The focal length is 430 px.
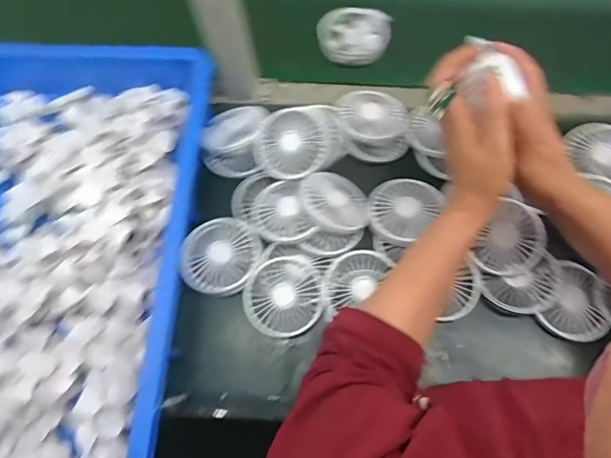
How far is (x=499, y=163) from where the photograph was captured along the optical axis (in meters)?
0.35

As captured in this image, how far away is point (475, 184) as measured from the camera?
370 mm

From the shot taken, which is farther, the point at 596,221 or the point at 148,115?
the point at 148,115

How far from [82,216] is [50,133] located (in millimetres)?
149

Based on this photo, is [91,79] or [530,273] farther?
[91,79]

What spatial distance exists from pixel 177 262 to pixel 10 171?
0.25 meters

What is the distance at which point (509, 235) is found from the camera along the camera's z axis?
47.5cm

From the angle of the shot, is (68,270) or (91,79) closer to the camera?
(68,270)

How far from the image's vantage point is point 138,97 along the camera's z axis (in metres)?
0.56

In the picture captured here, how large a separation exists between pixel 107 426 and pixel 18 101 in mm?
453

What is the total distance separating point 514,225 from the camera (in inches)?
18.78

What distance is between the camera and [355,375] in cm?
34.6

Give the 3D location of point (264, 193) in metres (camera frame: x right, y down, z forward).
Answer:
(-0.049, -0.043, 0.519)

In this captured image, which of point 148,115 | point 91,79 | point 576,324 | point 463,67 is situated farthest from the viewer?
point 91,79

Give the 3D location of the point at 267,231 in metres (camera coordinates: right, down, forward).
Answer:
(-0.044, 0.003, 0.504)

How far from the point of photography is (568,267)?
18.71 inches

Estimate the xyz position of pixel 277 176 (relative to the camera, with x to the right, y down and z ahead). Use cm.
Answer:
(-3.3, -6.5, 53.1)

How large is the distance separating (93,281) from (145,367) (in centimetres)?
12.3

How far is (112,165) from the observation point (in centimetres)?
50.8

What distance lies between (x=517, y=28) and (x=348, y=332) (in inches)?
22.85

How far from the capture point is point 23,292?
18.70 inches

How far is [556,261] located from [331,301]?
10.49 inches

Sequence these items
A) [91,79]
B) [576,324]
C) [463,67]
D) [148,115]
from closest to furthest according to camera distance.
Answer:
[463,67]
[576,324]
[148,115]
[91,79]
